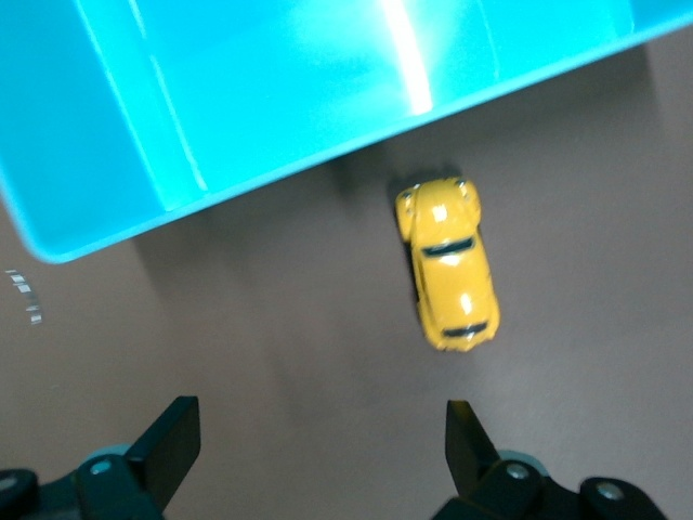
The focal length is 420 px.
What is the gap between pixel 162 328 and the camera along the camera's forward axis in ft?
0.975

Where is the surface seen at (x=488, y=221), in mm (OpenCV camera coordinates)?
(87, -27, 262)

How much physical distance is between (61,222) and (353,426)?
8.64 inches

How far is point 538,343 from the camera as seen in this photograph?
275 millimetres

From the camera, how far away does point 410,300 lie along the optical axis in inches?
10.92

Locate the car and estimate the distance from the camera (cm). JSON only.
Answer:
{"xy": [450, 263], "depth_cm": 23.7}

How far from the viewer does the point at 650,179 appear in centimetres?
24.7

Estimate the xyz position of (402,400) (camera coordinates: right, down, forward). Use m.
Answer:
(0.036, 0.094, 0.292)

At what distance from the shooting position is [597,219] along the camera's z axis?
25.5cm

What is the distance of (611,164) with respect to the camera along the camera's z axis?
0.248 meters

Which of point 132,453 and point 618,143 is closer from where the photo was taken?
point 132,453

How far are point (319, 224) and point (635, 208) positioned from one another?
0.633 feet

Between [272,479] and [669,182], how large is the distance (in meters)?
0.333

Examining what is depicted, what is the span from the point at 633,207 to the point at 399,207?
0.469 ft

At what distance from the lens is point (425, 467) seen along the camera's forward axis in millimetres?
301

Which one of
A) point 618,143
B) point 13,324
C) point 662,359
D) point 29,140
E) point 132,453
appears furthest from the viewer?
point 13,324

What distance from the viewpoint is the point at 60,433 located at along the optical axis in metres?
0.324

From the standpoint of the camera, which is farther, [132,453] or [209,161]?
[209,161]
